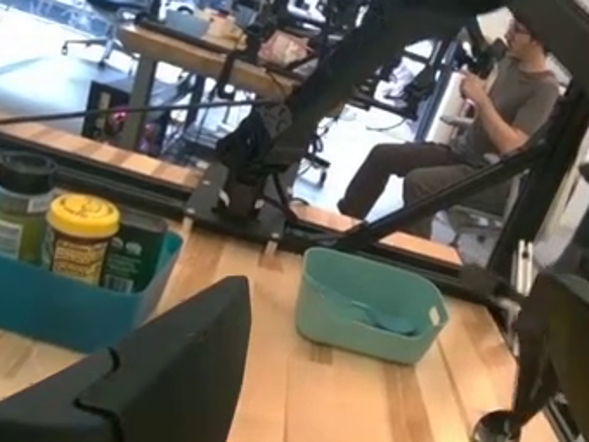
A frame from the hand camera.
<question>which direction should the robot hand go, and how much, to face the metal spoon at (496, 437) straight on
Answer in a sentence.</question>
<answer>I'd say 11.5 centimetres to the right and 31.2 centimetres down.</answer>
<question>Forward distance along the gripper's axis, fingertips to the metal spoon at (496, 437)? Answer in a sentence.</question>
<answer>It's 30.2 centimetres.</answer>
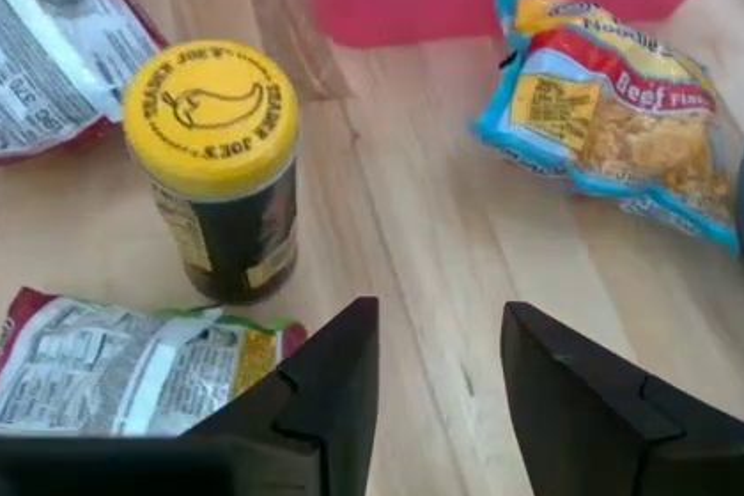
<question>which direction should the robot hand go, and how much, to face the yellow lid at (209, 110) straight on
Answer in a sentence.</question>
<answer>I'd say 6.1 centimetres to the left and 2.9 centimetres up.</answer>
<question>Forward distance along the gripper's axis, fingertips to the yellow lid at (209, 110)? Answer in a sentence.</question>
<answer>It's 6.6 centimetres.</answer>
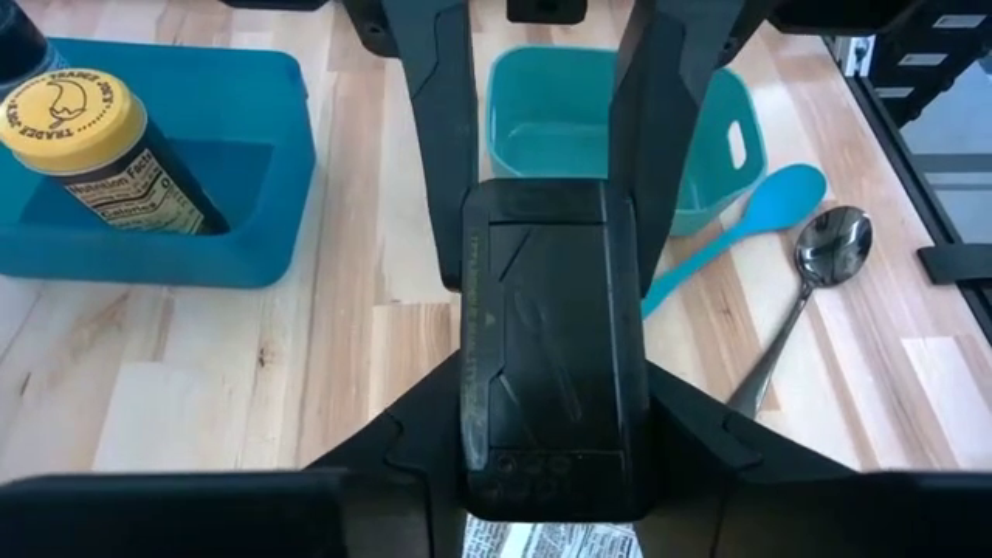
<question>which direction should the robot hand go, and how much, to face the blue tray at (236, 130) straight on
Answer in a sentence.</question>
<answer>I'd say 18.5 centimetres to the left and 3.8 centimetres up.</answer>
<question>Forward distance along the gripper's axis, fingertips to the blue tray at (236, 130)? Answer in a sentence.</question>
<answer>It's 24.7 centimetres.</answer>
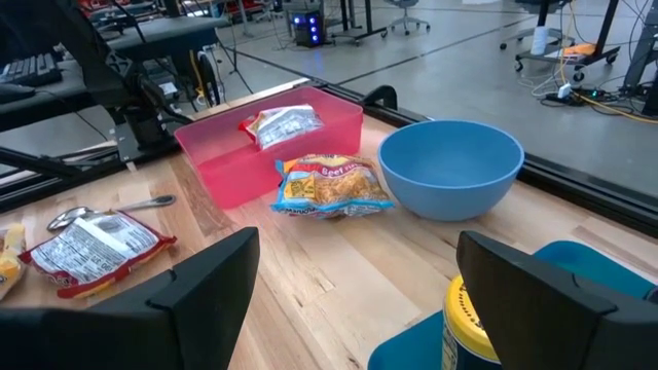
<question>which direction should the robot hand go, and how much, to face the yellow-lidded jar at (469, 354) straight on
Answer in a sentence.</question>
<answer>I'd say 5.7 centimetres to the right and 7.7 centimetres down.</answer>
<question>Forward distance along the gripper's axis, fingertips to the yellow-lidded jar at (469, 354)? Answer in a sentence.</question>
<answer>It's 2.7 centimetres.</answer>
